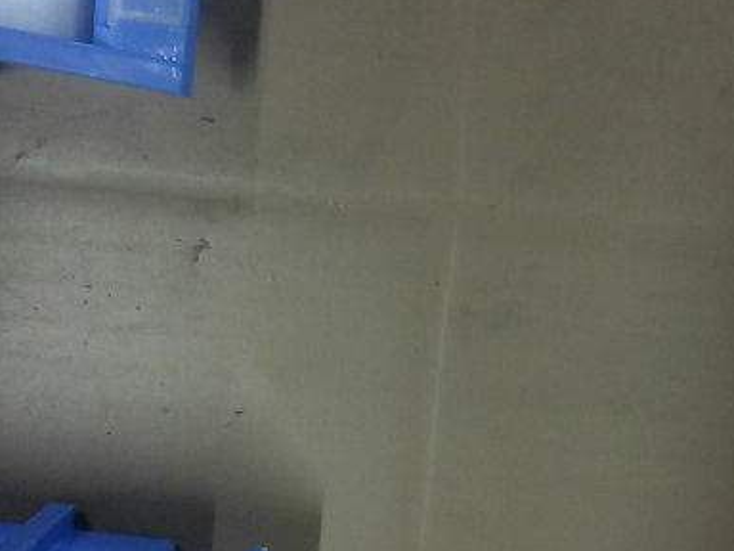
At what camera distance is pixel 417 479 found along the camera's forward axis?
422 millimetres

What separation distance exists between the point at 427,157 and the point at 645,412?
15.8 cm

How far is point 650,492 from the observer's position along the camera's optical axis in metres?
0.416

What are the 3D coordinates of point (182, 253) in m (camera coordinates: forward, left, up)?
(0.419, 0.086, 0.010)

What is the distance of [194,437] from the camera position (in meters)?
0.428

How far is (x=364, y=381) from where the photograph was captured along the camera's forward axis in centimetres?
41.9

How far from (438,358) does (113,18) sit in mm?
200

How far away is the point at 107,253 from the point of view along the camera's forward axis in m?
0.421

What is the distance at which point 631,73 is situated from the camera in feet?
1.306

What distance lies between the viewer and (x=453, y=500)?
422 millimetres

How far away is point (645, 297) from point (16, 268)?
0.295 m

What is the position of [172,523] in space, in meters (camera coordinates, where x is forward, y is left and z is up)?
(0.433, 0.096, -0.122)

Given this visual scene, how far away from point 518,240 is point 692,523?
6.41 inches

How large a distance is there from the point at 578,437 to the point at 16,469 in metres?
0.275

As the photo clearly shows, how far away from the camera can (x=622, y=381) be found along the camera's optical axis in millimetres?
412

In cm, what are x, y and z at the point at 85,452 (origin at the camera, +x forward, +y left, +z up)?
(43.2, 13.8, -8.6)

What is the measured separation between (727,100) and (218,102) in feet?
0.751

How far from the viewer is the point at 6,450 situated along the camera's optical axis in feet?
1.427
